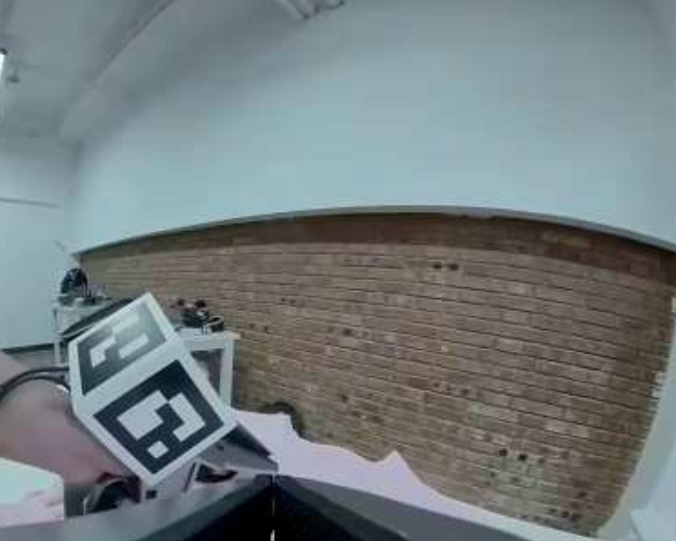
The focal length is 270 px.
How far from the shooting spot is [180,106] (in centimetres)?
192.8

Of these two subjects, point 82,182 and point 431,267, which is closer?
point 431,267

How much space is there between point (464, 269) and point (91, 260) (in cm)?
391.9

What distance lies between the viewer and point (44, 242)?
8.216 feet

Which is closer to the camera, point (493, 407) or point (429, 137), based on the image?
point (493, 407)

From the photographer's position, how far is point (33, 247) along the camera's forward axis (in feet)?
7.761

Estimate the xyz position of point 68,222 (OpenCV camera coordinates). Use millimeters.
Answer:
(-3640, -953, 2817)

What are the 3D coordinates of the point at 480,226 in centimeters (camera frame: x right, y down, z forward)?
(60.8, -20.6, 119.7)

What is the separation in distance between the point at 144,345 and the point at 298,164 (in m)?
1.451

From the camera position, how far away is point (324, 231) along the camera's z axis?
1.470m

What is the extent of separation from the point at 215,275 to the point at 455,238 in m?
1.423

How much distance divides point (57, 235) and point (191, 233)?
2.816 meters

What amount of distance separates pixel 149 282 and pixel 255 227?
1.250 meters

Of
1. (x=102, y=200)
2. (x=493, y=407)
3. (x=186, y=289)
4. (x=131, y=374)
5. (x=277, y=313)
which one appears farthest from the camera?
(x=102, y=200)

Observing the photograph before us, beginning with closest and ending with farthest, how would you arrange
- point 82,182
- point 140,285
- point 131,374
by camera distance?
1. point 131,374
2. point 140,285
3. point 82,182

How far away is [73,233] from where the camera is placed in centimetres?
280.2

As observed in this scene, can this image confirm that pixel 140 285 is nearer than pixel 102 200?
Yes

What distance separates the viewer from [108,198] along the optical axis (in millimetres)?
2367

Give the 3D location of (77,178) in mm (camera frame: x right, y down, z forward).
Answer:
(-3531, -1595, 2923)

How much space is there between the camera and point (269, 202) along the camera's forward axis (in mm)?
1480

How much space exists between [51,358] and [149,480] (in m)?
4.012

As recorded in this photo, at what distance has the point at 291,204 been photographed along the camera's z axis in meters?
1.424

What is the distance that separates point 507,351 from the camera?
108.1cm
